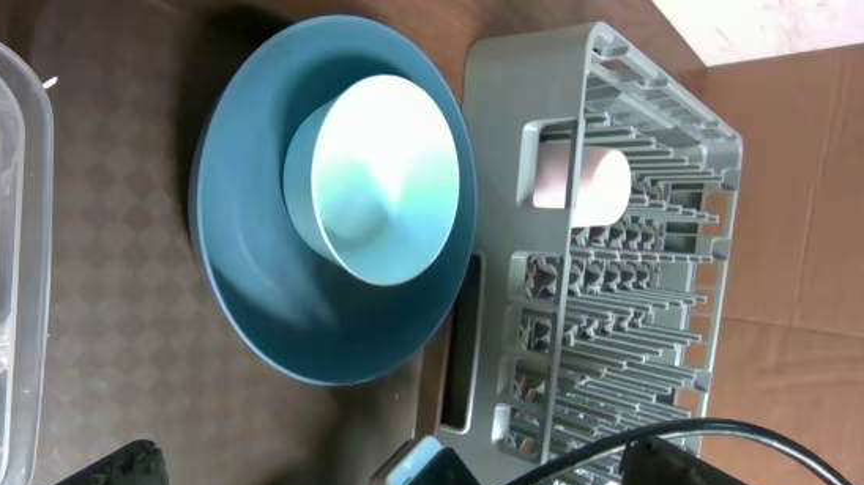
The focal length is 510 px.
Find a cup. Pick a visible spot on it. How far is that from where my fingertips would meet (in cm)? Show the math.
Where the fingertips would meet: at (385, 465), depth ~ 9.5 cm
Cup: at (372, 155), depth ~ 34.1 cm
Forward = object depth - fingertip depth = 34.1 - 9.5 = 24.6 cm
Right of the fingertips ~ -1.1 cm
Down from the fingertips ~ -12.0 cm
Distance = sqrt(forward**2 + right**2 + down**2) = sqrt(24.6**2 + (-1.1)**2 + (-12.0)**2) = 27.4 cm
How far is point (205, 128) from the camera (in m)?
0.220
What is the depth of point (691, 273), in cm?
67.1
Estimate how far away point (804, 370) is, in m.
0.742
